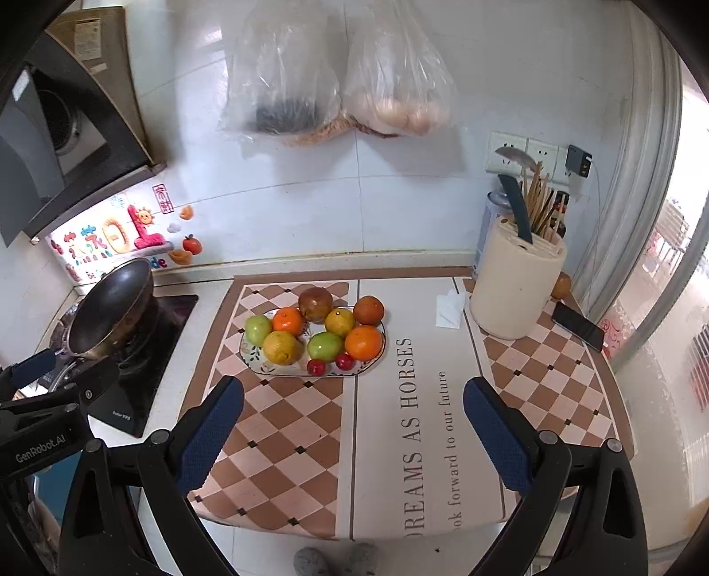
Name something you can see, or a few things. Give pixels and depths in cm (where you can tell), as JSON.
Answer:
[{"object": "phone", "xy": [578, 326], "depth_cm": 47.9}, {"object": "tissue", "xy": [450, 310], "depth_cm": 53.8}, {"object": "dark red-brown fruit", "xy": [315, 304], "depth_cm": 50.1}, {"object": "patterned oval plate", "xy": [284, 370], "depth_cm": 47.8}, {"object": "black wok", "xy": [109, 306]}, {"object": "cream knife block", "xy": [516, 288], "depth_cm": 41.1}]

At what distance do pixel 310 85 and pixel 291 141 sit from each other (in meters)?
0.121

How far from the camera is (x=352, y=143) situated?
465mm

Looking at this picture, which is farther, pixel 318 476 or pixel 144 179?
pixel 144 179

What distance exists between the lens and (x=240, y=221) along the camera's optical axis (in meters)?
0.591

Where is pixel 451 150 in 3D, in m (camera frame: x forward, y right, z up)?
(0.461, 0.197, 0.299)

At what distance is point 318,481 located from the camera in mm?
347

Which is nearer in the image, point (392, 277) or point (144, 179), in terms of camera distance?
point (144, 179)

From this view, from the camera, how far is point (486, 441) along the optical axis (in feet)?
0.287

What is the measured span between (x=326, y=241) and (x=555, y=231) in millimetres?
497

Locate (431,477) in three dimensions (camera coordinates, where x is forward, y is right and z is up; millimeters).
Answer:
(337, 118, -265)

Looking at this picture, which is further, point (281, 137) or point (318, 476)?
point (281, 137)

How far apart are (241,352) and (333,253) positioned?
321mm

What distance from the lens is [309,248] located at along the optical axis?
652mm

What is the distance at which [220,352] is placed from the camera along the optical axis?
530 millimetres

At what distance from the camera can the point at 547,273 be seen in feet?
1.220

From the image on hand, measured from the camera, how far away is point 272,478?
350mm

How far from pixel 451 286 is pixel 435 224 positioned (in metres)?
0.148
